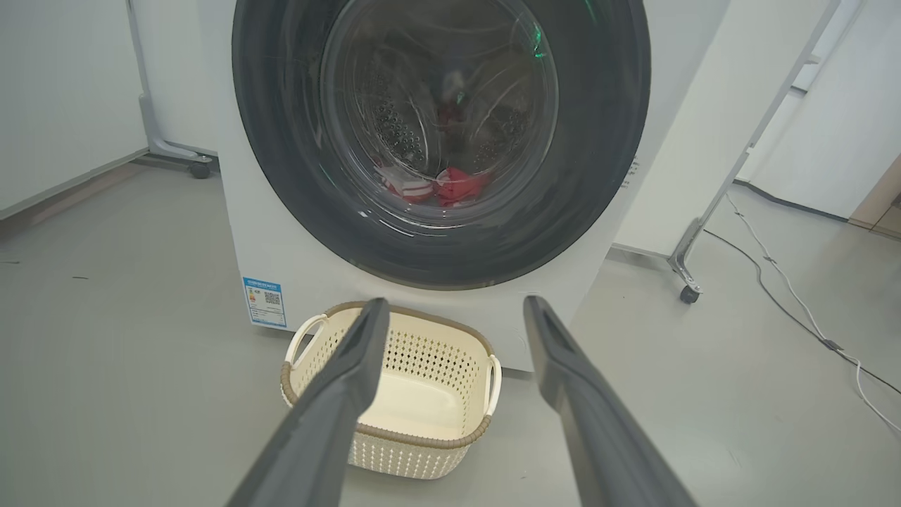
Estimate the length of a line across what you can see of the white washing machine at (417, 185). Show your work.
Actual size ~ 56.1 cm
Edges: (224, 185), (637, 185)
Size in pixels = 637 - 224 = 413 px
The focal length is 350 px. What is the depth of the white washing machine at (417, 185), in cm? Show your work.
Depth = focal length * actual size / size in pixels = 350 * 56.1 / 413 = 47.5 cm
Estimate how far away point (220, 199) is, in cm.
102.3
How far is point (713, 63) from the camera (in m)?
0.820
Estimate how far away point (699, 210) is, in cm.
106.0
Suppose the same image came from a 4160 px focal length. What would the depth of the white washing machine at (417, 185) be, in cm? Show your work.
Depth = focal length * actual size / size in pixels = 4160 * 56.1 / 413 = 565.1 cm
